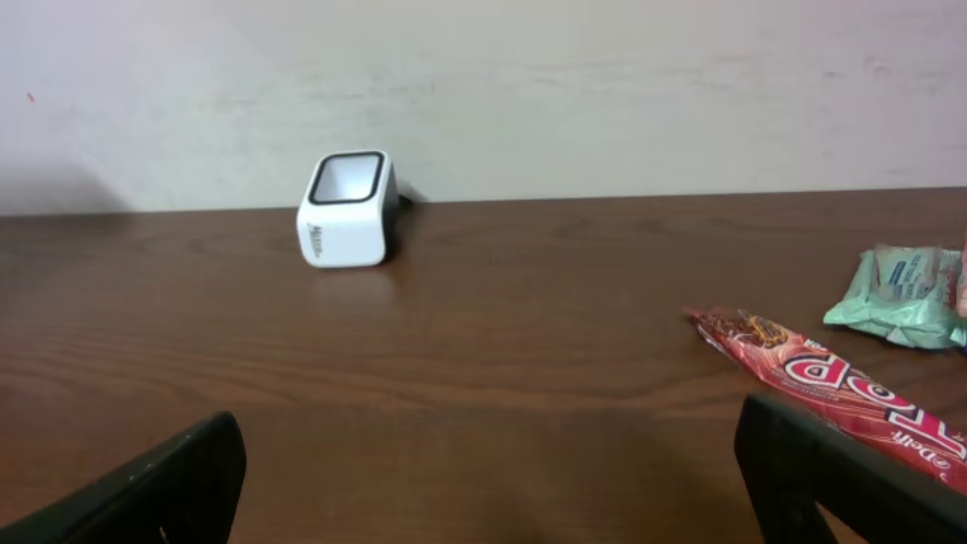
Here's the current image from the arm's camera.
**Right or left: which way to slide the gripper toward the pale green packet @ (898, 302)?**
I'd say right.

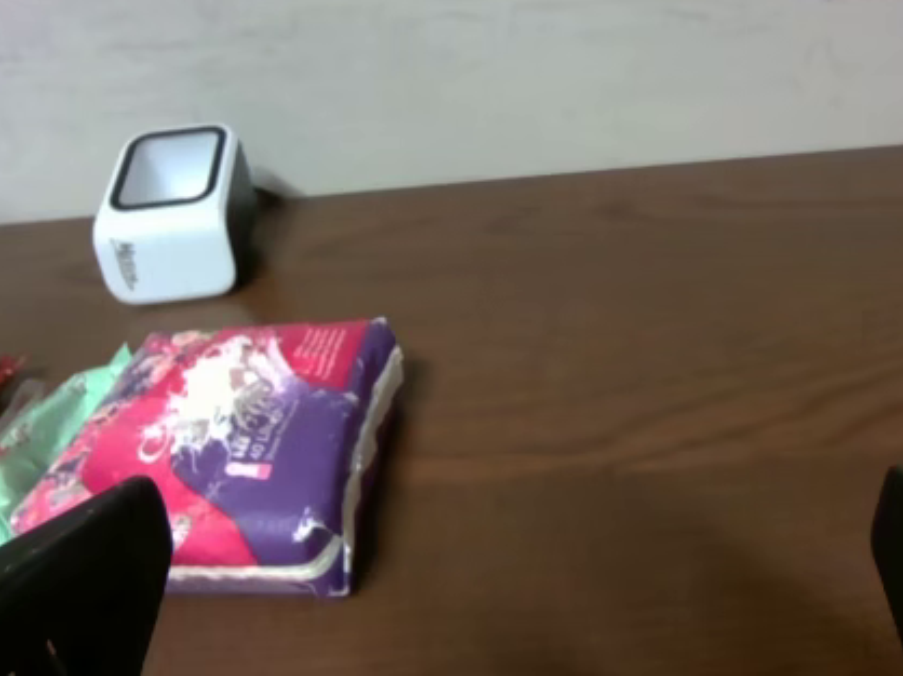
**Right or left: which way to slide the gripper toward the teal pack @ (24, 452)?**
I'd say left.

